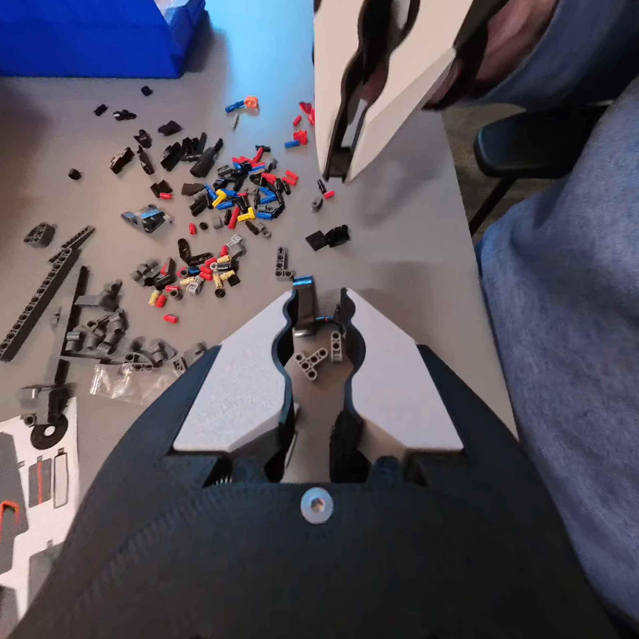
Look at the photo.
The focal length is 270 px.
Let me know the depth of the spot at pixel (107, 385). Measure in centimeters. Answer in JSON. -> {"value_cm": 19.7}
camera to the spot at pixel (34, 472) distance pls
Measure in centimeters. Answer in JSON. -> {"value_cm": 17.8}
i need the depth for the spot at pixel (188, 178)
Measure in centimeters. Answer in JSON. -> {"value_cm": 27.9}
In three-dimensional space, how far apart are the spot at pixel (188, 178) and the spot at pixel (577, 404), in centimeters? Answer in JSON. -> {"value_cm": 36.9}
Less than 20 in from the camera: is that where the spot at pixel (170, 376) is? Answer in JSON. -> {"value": true}
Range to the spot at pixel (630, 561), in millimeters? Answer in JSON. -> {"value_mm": 149}
